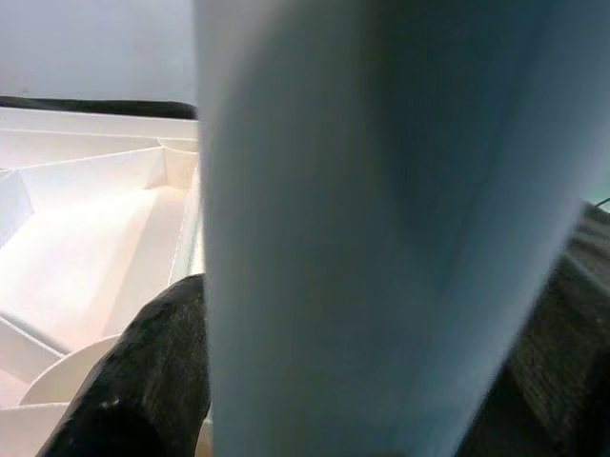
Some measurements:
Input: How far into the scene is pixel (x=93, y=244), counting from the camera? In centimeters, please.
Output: Approx. 32.1 cm.
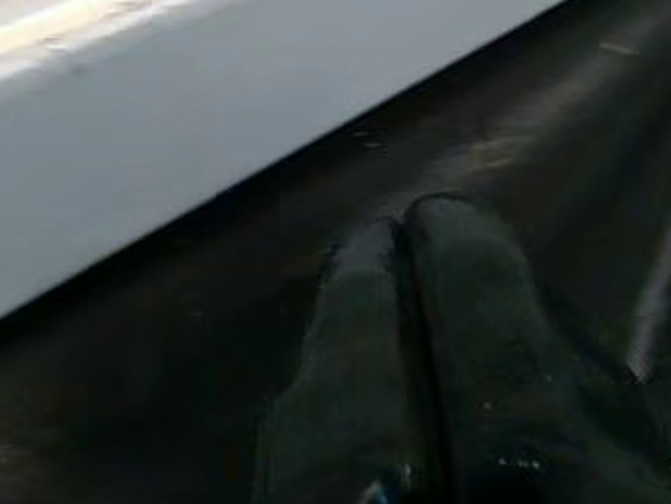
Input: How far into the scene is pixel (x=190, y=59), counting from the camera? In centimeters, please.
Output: Approx. 10.3 cm.
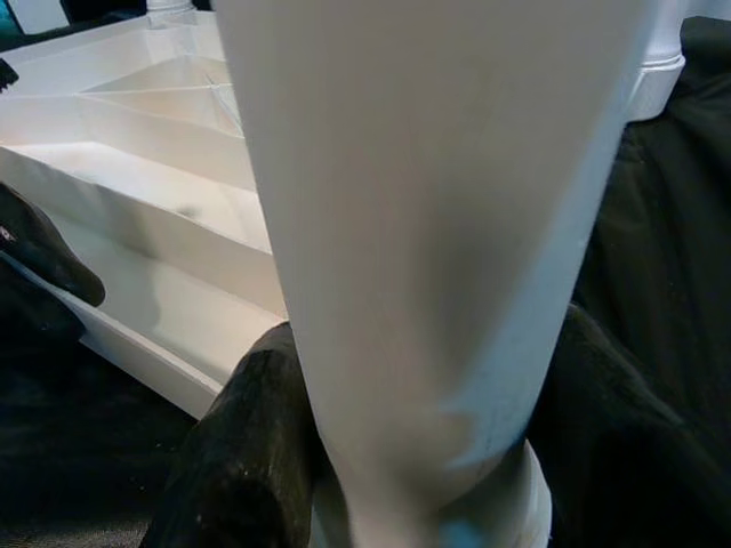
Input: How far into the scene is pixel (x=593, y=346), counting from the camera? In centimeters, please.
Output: Approx. 6.4 cm.
